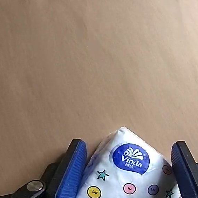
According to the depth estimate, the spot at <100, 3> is 0.168 meters from the camera.
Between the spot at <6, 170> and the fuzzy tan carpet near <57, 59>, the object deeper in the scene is the fuzzy tan carpet near <57, 59>.
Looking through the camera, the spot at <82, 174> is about 0.104 meters away.
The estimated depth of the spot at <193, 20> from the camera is 0.186 meters.
